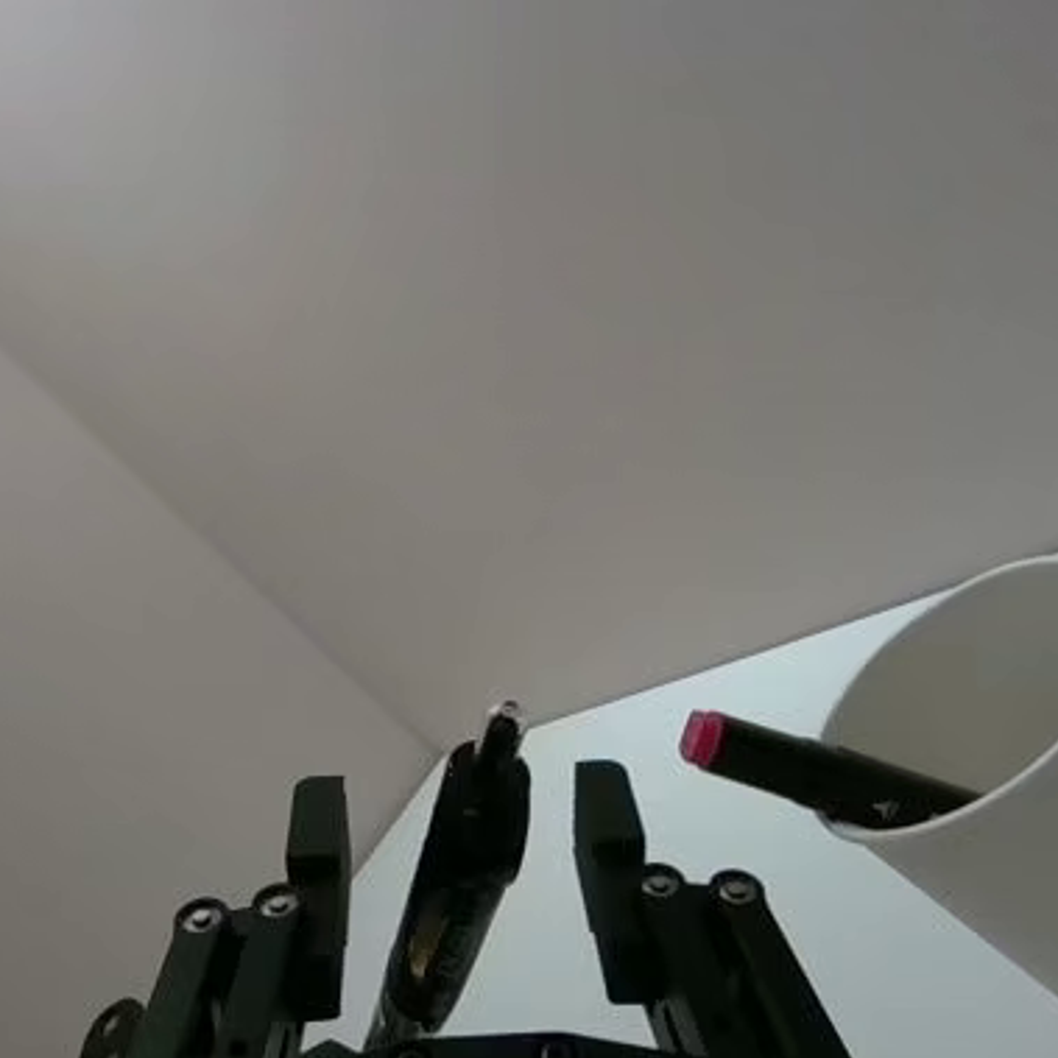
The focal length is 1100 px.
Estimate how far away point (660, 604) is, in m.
0.669
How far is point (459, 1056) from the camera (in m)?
0.108
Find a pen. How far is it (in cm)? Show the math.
Location: (459, 891)
Edges: (417, 869), (503, 894)
Apparent size = sqrt((503 - 417)**2 + (894 - 869)**2) = 90 px
Real size ~ 1.3 cm
Distance from the camera = focal length * real size / apparent size = 1100 * 1.3 / 90 = 15.9 cm
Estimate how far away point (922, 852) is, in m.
0.242
